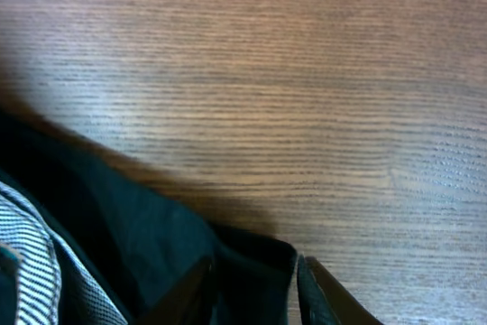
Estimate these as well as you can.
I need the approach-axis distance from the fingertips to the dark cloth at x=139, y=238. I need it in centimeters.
4 centimeters

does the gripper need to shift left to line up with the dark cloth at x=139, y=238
yes

